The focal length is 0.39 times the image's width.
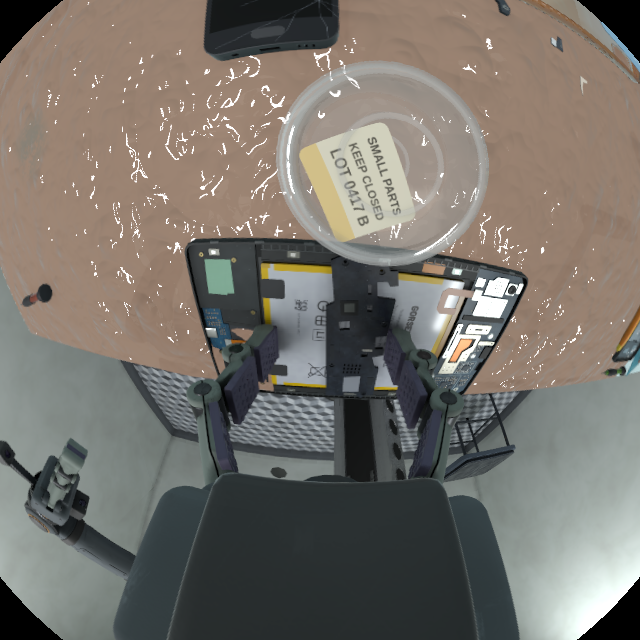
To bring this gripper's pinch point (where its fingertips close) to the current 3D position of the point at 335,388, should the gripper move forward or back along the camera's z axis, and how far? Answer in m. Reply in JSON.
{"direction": "forward", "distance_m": 0.039}

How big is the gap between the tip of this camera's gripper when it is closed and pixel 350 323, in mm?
22

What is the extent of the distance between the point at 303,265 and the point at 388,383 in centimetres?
11.1

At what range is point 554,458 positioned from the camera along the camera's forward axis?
0.959 m

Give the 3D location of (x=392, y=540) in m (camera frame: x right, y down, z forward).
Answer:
(0.008, 0.024, 0.019)

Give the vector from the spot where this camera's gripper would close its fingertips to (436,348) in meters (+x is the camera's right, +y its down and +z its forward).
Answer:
(0.075, 0.000, 0.016)

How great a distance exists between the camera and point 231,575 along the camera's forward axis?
0.046 feet

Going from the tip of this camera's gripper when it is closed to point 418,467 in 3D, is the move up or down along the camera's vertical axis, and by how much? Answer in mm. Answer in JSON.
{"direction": "down", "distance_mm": 27}

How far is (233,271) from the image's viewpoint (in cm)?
12.7

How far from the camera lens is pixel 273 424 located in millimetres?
1717

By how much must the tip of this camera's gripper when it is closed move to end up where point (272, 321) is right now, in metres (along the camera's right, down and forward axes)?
(-0.033, -0.018, 0.006)

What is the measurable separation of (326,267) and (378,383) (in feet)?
0.331

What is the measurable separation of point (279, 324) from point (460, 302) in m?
0.110

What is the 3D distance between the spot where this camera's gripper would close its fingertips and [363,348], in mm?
27

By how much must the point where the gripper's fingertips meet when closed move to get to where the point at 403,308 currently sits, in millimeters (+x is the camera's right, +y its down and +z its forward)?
(43, -26, -2)

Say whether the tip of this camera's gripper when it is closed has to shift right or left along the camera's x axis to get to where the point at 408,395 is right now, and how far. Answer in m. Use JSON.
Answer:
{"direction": "right", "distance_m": 0.036}

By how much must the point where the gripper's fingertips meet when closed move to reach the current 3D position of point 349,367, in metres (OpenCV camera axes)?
(0.015, 0.013, 0.025)

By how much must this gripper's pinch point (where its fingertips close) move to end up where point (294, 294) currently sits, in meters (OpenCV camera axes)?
(-0.018, -0.033, -0.006)

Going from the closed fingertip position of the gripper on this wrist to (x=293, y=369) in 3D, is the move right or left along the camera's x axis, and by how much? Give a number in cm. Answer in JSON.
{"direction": "left", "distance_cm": 2.3}

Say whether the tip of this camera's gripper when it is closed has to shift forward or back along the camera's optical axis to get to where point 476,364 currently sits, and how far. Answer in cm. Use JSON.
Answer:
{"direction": "forward", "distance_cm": 2.8}
